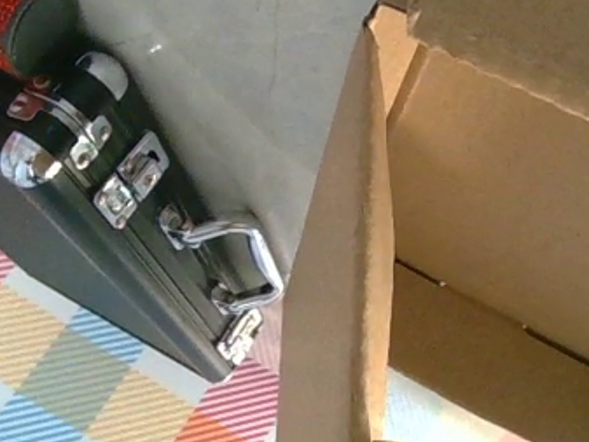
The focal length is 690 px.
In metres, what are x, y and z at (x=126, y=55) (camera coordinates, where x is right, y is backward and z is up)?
(-0.068, -0.284, 0.068)

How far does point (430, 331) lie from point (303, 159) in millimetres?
85

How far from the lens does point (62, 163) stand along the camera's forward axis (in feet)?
0.885

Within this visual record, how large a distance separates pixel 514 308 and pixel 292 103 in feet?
0.380

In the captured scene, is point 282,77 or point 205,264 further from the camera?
point 205,264

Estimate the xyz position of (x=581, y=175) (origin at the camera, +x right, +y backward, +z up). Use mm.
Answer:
(76, -178, 12)

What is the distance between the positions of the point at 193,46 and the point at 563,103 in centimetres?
17.7

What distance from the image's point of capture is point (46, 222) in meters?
0.309

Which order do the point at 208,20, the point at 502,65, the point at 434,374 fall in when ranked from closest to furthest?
the point at 502,65 < the point at 208,20 < the point at 434,374

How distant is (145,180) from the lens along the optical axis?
12.20 inches

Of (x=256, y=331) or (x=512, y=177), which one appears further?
(x=256, y=331)

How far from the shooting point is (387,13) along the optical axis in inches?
3.93

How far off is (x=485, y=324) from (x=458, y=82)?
130 mm

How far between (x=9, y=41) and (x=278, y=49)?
0.324 ft

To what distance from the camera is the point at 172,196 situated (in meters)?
0.346

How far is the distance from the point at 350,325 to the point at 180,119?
22.8 centimetres

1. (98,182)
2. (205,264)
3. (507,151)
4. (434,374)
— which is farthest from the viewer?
(205,264)

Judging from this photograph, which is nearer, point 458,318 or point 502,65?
point 502,65

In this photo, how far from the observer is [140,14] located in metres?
0.250

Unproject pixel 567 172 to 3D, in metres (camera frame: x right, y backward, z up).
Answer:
(0.073, -0.179, 0.013)

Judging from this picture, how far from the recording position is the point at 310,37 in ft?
0.666

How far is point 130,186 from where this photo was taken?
305 millimetres

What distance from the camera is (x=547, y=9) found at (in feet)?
0.309
